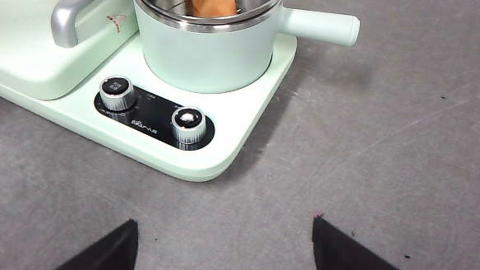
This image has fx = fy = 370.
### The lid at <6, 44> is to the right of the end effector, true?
no

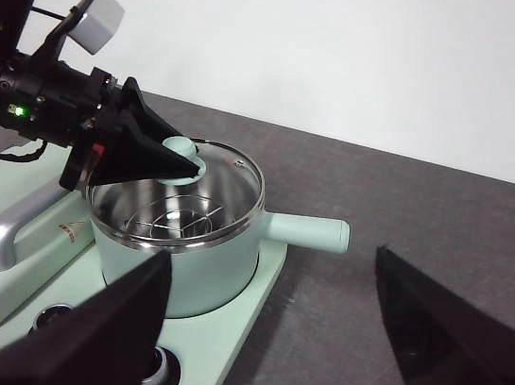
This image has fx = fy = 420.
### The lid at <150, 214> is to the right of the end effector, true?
no

